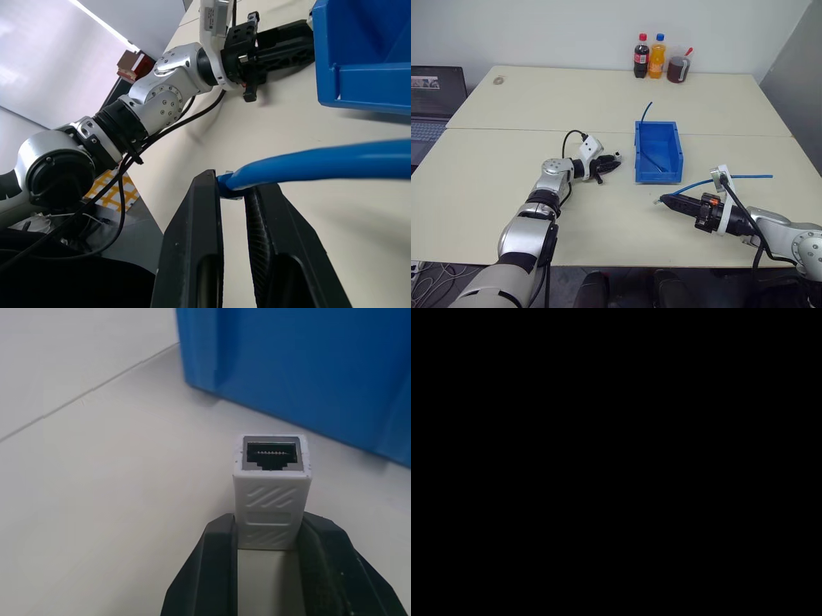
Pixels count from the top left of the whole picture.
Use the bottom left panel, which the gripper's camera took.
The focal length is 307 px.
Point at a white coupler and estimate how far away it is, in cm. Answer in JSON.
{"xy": [270, 491], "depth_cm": 8.1}
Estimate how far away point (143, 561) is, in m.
0.099
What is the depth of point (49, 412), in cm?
15.9
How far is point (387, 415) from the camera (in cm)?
11.3
